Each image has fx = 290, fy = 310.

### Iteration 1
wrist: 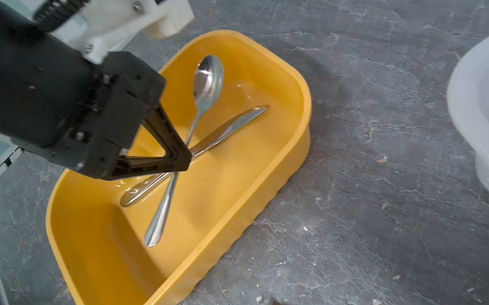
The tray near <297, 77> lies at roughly 0.240 m from the camera.

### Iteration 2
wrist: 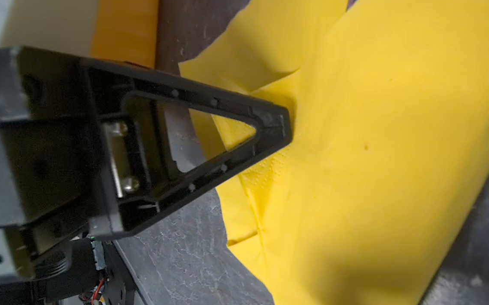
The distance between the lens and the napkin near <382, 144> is 0.087 m.
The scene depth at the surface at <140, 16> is 0.237 m.

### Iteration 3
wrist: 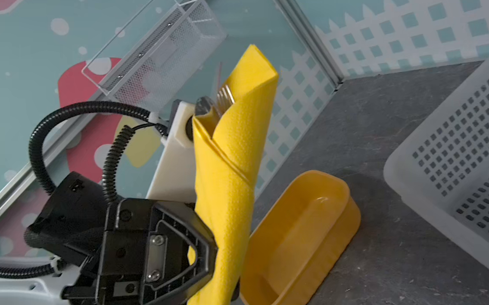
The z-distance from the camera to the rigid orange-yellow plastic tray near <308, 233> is 0.535 m.
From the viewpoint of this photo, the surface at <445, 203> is 0.362 m away.
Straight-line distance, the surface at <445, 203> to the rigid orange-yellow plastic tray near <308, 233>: 0.242 m.
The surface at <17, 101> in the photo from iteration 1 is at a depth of 0.151 m.
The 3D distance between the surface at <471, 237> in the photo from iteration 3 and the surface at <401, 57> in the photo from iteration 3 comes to 0.556 m.
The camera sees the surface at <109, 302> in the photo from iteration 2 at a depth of 0.356 m.
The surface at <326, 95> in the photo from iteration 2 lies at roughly 0.108 m from the camera.
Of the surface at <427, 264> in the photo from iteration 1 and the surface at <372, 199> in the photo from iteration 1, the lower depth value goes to the surface at <427, 264> in the photo from iteration 1.
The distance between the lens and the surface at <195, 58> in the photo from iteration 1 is 0.311 m.
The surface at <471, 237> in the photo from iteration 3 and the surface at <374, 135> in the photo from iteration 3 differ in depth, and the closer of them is the surface at <471, 237> in the photo from iteration 3.
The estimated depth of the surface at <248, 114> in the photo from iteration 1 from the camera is 0.318 m.
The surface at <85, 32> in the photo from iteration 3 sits 0.661 m from the camera.
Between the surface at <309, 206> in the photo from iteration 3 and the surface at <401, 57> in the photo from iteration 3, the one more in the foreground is the surface at <309, 206> in the photo from iteration 3.
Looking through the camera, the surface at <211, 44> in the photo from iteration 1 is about 0.303 m away.
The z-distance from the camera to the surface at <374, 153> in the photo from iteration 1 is 0.254 m.
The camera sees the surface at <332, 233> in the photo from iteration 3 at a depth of 0.420 m.
